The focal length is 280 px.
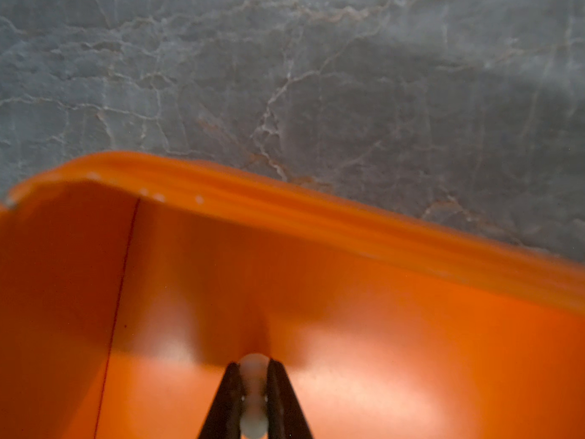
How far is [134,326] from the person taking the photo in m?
0.095

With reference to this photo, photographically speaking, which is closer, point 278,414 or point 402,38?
point 278,414

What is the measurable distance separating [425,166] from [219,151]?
0.068 meters

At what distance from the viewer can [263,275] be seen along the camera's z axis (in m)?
0.096

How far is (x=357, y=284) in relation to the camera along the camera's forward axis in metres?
0.099

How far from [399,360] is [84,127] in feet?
0.430

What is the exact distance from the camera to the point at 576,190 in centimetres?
10.5

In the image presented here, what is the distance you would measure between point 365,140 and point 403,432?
9.8cm

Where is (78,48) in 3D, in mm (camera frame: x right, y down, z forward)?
(-69, -52, 82)

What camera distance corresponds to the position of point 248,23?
86mm

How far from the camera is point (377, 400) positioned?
10.8 centimetres

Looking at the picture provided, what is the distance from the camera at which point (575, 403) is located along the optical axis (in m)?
0.113

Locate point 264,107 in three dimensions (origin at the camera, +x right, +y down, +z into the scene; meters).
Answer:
(-0.009, -0.034, 0.091)

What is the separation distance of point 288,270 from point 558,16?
109 millimetres

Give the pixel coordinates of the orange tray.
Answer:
(291, 200)

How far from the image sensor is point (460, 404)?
11.1 cm

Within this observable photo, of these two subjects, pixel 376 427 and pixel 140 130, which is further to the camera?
pixel 376 427
